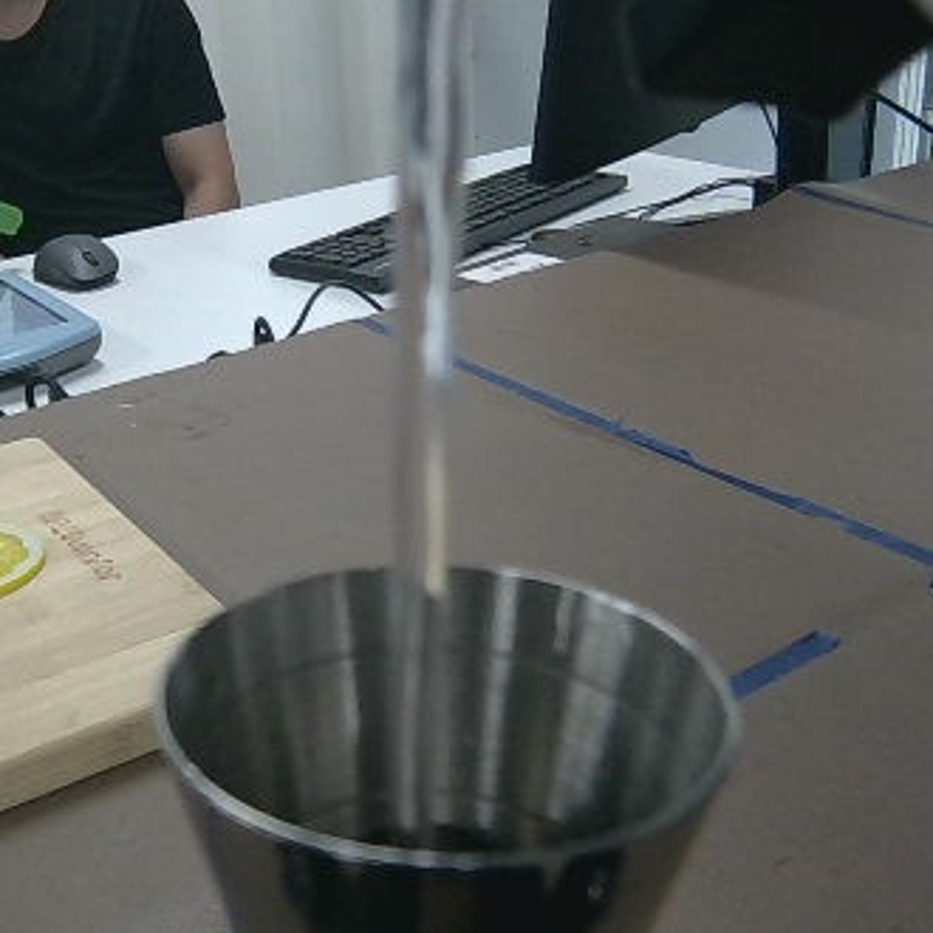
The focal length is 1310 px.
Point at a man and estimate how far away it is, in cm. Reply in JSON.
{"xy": [43, 72], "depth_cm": 170.4}
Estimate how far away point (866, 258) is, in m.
0.850
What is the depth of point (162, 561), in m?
0.499
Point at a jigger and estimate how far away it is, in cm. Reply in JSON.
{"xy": [445, 815], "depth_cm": 13.7}
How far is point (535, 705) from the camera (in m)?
0.133
